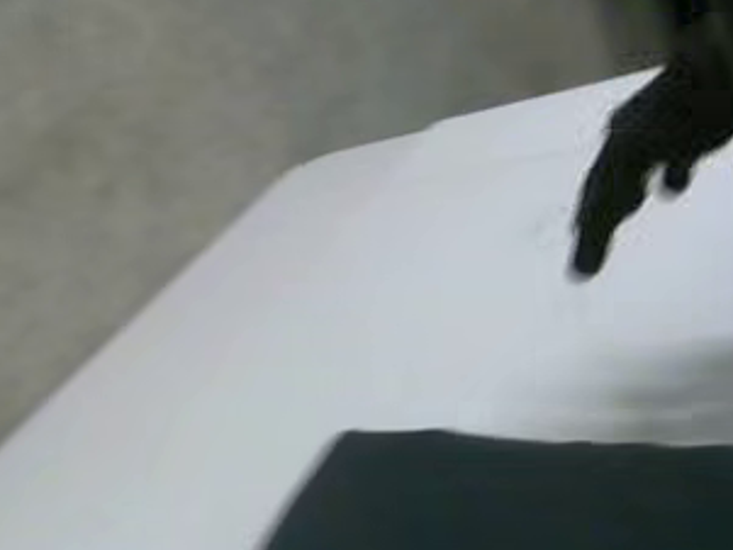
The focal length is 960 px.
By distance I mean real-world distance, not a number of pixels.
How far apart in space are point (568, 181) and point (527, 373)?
218mm

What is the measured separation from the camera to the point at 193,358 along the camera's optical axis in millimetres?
703

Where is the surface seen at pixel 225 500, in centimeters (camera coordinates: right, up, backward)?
(-7.7, -12.1, -52.0)

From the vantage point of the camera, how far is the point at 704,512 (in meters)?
0.360

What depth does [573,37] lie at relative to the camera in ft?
5.279

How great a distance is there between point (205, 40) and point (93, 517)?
53.9 cm

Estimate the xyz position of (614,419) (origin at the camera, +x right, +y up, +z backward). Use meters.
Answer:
(0.110, -0.064, -0.439)

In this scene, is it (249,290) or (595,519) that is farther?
(249,290)

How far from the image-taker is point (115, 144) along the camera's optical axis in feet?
2.788

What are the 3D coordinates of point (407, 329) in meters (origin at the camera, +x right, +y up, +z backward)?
(0.025, -0.033, -0.593)

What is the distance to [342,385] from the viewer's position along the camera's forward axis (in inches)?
22.42

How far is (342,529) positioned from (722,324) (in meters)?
0.203

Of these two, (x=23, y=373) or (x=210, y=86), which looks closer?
(x=23, y=373)

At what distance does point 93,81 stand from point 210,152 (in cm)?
14.6

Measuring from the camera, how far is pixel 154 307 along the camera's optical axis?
84.4 centimetres

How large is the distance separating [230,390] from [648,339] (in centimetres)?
27.7

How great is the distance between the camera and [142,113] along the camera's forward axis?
2.883ft

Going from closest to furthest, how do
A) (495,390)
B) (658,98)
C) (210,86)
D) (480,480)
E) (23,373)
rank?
1. (658,98)
2. (480,480)
3. (495,390)
4. (23,373)
5. (210,86)

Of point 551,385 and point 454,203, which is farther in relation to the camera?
point 454,203

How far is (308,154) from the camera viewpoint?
1.056 meters

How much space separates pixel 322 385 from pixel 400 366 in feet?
0.172

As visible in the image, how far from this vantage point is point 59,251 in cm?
79.7

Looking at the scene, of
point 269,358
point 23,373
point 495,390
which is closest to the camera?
point 495,390
